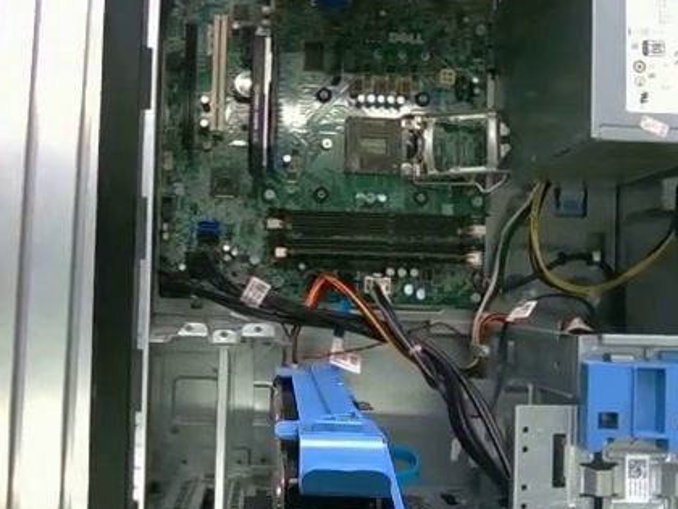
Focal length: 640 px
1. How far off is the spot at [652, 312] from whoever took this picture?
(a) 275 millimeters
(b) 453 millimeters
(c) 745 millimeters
(b)
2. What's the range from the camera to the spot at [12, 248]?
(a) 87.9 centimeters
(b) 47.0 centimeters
(b)
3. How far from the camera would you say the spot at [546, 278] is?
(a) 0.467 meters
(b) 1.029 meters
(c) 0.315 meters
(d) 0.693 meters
(a)
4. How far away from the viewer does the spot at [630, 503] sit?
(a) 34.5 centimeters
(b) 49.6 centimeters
(a)
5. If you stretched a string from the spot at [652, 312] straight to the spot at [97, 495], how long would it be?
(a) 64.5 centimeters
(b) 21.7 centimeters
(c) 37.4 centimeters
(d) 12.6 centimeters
(c)
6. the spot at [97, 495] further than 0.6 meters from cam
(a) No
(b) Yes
(a)
